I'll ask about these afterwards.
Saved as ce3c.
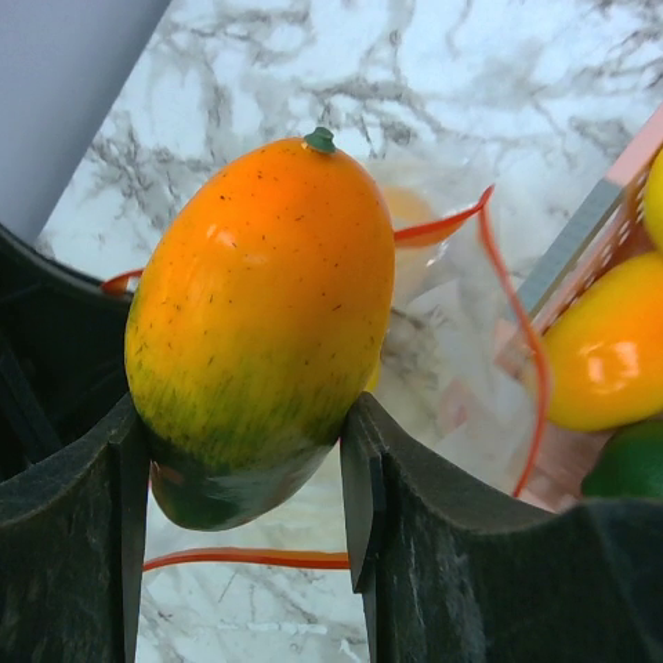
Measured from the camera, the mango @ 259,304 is 10 cm away.
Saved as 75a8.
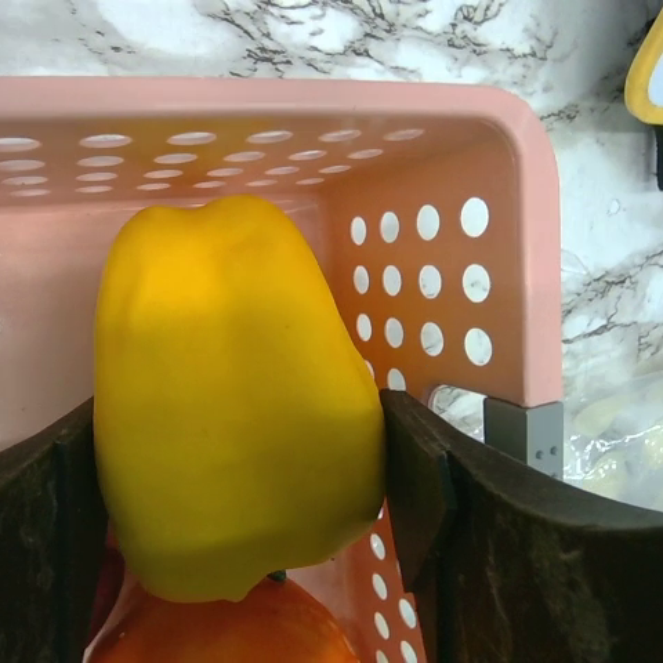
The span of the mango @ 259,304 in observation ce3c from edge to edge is 6 cm.
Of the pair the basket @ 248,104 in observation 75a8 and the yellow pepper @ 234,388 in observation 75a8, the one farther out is the yellow pepper.
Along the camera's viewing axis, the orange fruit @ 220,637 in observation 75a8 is 13 cm out.
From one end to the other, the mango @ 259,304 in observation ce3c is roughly 9 cm.
